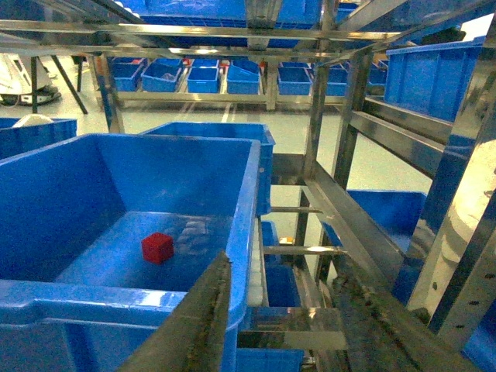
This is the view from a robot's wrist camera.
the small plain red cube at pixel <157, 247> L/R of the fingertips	left
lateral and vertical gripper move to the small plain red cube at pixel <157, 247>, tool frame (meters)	0.166 to the left; 0.249 down
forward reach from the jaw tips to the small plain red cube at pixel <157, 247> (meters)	0.300
